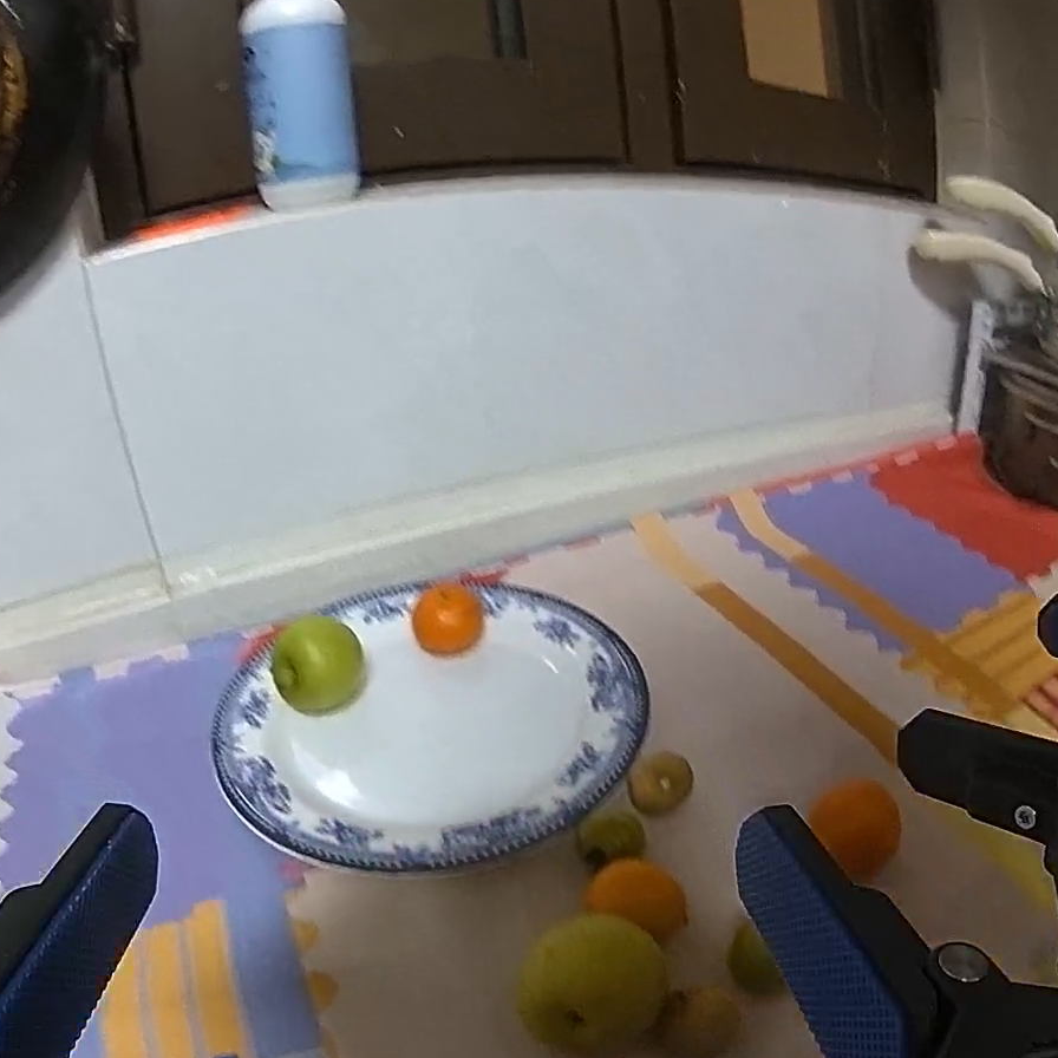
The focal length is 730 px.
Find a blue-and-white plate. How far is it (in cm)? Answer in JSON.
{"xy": [477, 755], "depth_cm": 34.1}
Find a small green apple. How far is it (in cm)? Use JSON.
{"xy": [313, 653], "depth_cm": 35.8}
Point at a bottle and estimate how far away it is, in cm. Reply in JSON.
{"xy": [293, 30], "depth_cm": 29.0}
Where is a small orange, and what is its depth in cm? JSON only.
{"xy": [641, 894], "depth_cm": 23.6}
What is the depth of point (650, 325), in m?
0.446
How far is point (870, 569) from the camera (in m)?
0.443
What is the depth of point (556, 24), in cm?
37.8
